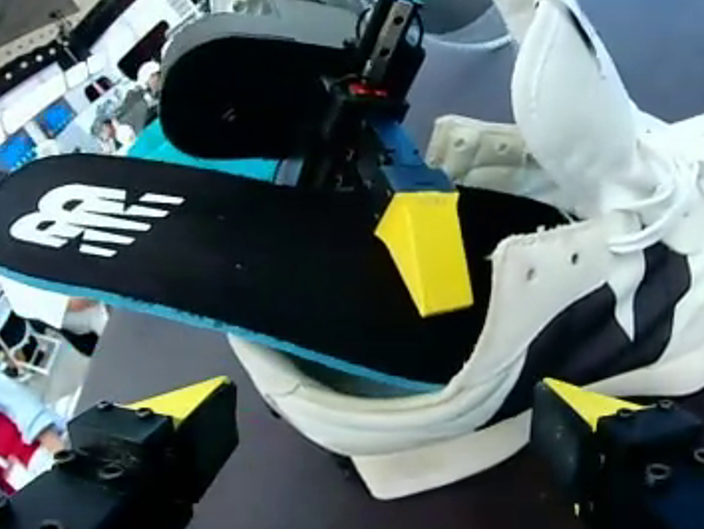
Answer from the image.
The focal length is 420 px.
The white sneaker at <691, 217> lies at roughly 11.4 centimetres from the camera.
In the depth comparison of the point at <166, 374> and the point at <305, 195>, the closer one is the point at <305, 195>.
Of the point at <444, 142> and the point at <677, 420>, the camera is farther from the point at <444, 142>.
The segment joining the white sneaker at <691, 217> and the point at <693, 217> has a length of 0.1 centimetres.
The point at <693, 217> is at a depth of 11.4 centimetres.
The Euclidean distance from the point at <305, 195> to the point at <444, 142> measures 5.7 centimetres.
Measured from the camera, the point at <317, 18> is 18.0 centimetres away.
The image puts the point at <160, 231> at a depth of 12.2 centimetres.
